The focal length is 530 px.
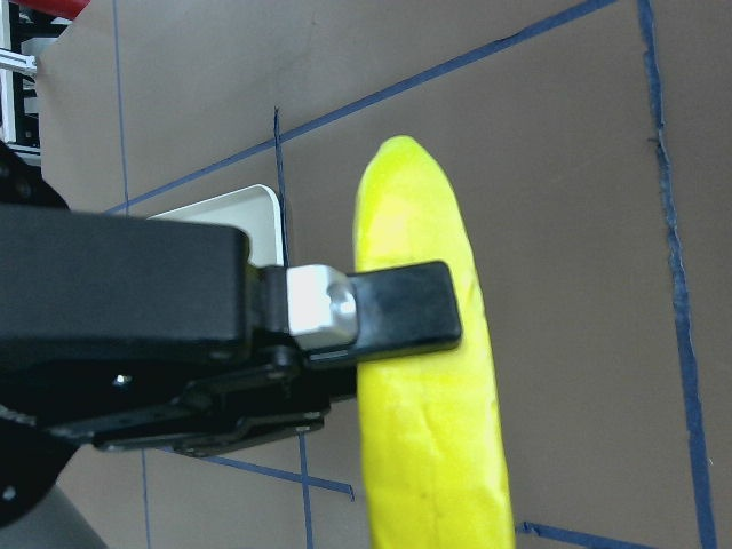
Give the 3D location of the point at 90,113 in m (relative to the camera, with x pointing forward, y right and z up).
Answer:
(0.990, -0.518, 0.298)

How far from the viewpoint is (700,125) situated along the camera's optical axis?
1.129 feet

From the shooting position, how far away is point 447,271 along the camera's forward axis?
0.126 meters

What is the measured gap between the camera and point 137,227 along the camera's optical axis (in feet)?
0.301

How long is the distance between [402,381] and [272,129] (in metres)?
0.560

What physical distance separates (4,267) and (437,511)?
0.320ft

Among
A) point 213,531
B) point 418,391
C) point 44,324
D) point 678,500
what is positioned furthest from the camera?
point 213,531

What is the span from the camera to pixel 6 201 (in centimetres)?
13.9

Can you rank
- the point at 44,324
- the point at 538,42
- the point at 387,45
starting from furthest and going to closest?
the point at 387,45 → the point at 538,42 → the point at 44,324

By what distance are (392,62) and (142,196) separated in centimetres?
53.0

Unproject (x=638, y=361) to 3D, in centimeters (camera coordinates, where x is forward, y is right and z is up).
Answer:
(37.2, 19.1, -6.3)

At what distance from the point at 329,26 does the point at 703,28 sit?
0.360 meters

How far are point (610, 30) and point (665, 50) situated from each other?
43 mm

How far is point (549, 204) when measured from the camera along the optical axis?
412mm

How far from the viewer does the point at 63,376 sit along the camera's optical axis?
102mm

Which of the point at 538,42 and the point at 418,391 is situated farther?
the point at 538,42

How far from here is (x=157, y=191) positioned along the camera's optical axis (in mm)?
826

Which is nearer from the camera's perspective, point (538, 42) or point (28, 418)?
point (28, 418)

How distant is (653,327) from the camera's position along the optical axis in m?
0.365

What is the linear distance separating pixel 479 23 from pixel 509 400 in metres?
0.319

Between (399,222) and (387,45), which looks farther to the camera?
(387,45)

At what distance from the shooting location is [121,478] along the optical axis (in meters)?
0.924

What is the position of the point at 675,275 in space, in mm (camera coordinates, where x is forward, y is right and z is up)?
(356, 207, -2)
